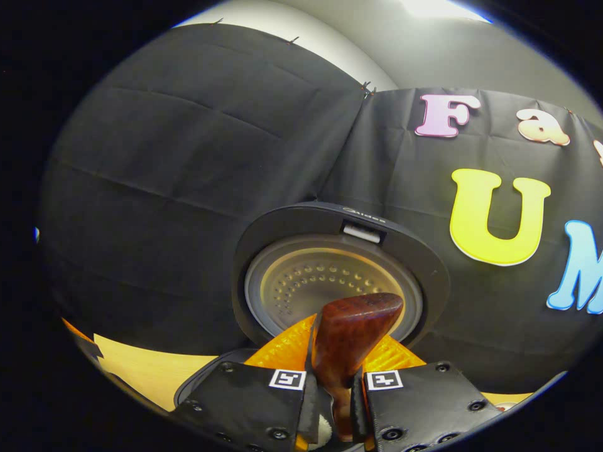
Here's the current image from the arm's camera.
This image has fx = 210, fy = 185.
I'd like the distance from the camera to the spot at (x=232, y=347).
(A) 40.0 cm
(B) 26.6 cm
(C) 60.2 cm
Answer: (C) 60.2 cm
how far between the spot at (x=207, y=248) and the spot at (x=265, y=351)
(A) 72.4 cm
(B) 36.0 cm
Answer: (A) 72.4 cm
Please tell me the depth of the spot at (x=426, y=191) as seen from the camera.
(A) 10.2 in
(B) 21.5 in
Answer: (B) 21.5 in
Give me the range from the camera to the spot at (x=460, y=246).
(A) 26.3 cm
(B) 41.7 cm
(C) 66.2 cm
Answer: (B) 41.7 cm
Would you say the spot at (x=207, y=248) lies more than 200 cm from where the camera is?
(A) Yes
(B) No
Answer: (B) No
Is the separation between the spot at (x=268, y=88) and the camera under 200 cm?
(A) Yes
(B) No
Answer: (A) Yes
